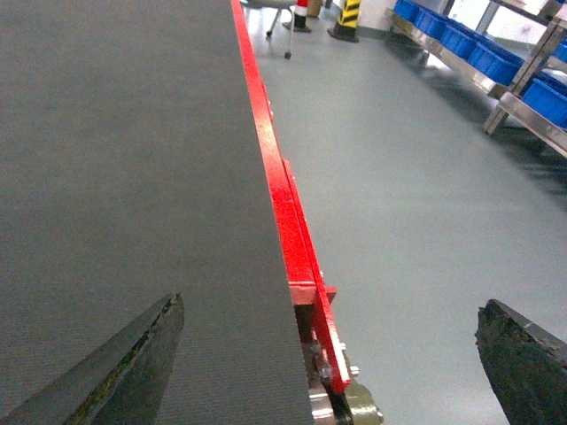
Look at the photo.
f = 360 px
Input: left or right of the jaws: the red strip seen at (x=274, y=196)
Output: left
Input: How far ahead along the tool axis is the red strip seen at (x=274, y=196) from the TCP?
Output: 35 cm
